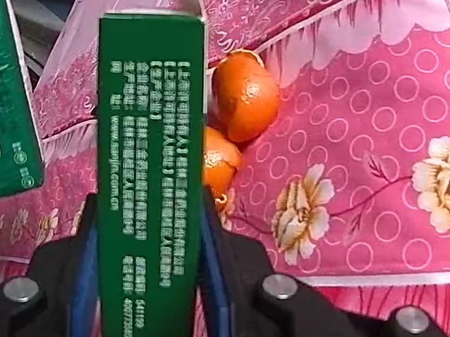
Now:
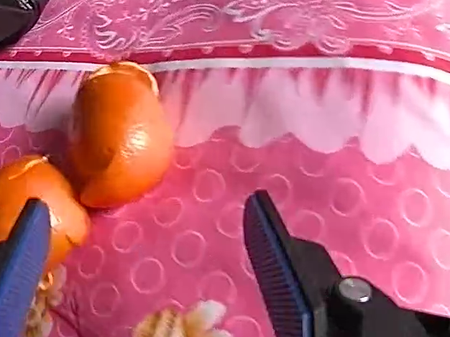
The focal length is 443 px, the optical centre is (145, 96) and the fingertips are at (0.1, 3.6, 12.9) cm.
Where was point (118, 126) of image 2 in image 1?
[235, 83]
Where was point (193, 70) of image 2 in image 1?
[280, 40]
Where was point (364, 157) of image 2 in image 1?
[384, 44]
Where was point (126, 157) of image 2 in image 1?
[245, 100]
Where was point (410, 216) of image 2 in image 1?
[424, 68]
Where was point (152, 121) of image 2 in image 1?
[257, 75]
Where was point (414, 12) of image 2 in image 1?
out of view
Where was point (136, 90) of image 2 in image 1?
[244, 62]
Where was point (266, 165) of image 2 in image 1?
[331, 75]
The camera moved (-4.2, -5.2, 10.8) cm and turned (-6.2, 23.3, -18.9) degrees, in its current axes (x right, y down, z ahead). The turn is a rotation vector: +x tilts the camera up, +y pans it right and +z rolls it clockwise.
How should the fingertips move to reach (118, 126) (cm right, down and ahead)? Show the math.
Same point in image 1: (235, 83)
Lens distortion: small
Corrected for the turn = (235, 83) rotated by (6.2, -23.3, 18.9) degrees = (63, 35)
Disparity in y = 35 − 126 = -91 px
Pixels from centre = 35 − 96 = -61 px
Depth = (focal length × move down − pixels from centre × move ahead) ÷ disparity = (443 × (-5.2) − (-61) × 10.8) ÷ (-91) = (-2303.6 − (-658.8)) ÷ (-91) = -1644.8 ÷ (-91) = 18.1 cm
Right of the camera = (x − centre x) × depth ÷ focal length = (118 − 145) × 18.1 ÷ 443 = -1.1 cm
Down from the camera = (y − centre y) × depth ÷ focal length = (126 − 96) × 18.1 ÷ 443 = 1.2 cm
From the fingertips = (right, down, depth) − fingertips = (-1.1, 1.2, 18.1) − (0.1, 3.6, 12.9) = (-1.2, -2.4, 5.2) cm
If I closed now, would that point be between the fingertips? no
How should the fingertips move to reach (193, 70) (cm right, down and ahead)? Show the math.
Same point in image 1: (280, 40)
Lens distortion: too large to triangulate
Depth ≈ 22.9 cm
Right of the camera = (x − centre x) × depth ÷ focal length = (193 − 145) × 22.9 ÷ 443 = 2.5 cm
Down from the camera = (y − centre y) × depth ÷ focal length = (70 − 96) × 22.9 ÷ 443 = -1.3 cm
From the fingertips = (right, down, depth) − fingertips = (2.5, -1.3, 22.9) − (0.1, 3.6, 12.9) = (2.4, -4.9, 10.0) cm
If I closed now, would that point be between the fingertips? no
